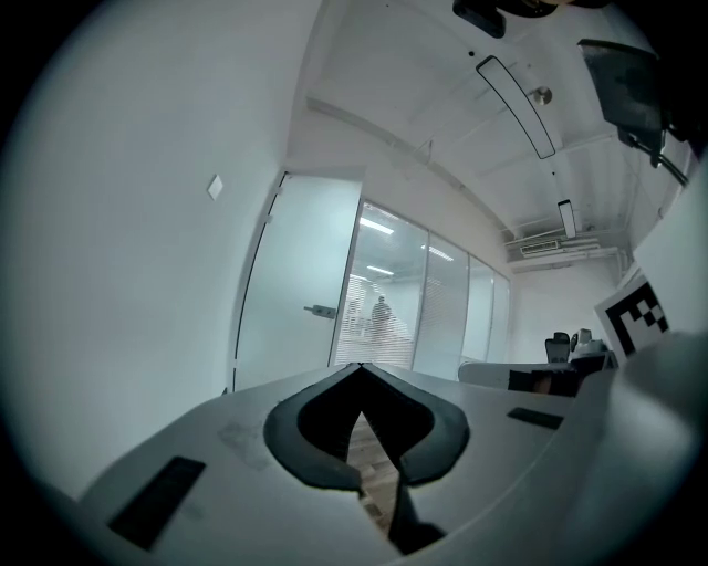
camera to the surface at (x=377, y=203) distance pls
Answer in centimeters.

I'd estimate 196.2 cm.

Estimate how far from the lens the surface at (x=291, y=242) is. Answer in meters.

Approximately 1.329 m.

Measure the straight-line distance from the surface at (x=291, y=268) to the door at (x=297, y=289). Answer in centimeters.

Looks like 18.4 cm.

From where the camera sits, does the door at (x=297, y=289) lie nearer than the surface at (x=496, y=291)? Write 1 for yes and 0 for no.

1

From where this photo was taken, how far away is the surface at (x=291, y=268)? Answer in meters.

1.278 m, roughly.

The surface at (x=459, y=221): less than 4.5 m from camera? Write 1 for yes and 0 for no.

1

